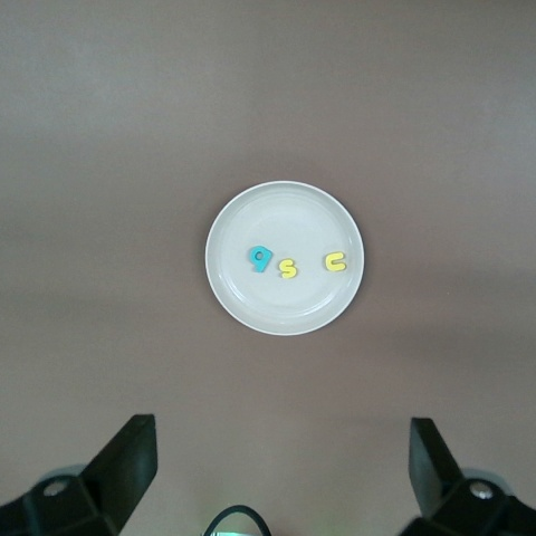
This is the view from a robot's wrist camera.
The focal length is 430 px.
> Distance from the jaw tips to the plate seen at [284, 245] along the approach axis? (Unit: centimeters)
40.3 cm.
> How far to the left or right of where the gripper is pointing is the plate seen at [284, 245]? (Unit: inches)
1.0 in to the left.
